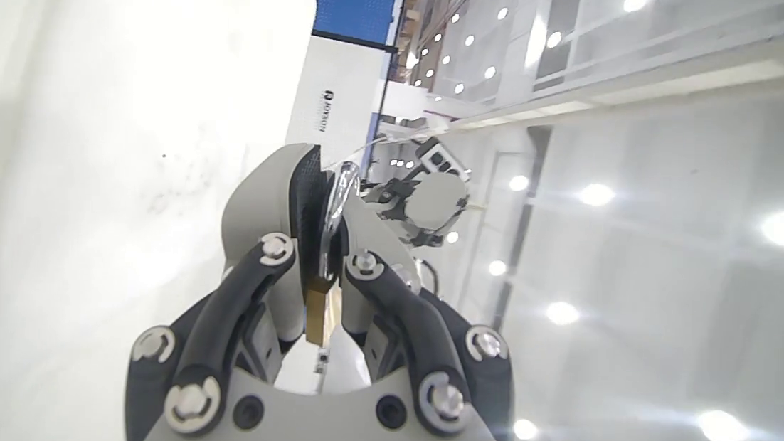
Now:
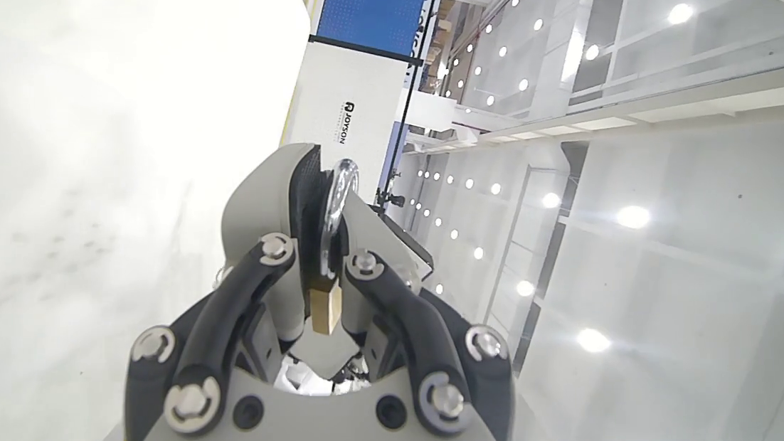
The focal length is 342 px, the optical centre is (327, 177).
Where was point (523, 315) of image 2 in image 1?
[496, 293]
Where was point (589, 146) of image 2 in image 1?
[553, 129]
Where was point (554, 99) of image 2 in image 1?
[519, 86]
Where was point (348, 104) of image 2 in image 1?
[328, 93]
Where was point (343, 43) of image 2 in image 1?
[321, 32]
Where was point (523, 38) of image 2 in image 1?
[488, 26]
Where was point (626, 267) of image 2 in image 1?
[590, 241]
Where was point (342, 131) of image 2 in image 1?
[322, 119]
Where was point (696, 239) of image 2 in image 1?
[653, 212]
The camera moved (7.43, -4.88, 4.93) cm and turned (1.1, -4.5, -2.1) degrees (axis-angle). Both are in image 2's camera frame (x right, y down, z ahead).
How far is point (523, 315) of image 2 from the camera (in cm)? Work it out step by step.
In image 1: (496, 293)
Lens distortion: small
With the camera's turn undone = (496, 293) rotated by (-1.1, 4.5, 2.1) degrees = (527, 313)
Shift in x = 527 - 523 = 4 px, too small to triangulate
Depth by eye ~ 496.2 cm
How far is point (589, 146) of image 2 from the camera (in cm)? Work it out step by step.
In image 1: (553, 129)
Lens distortion: too large to triangulate
Depth by eye ~ 431.9 cm
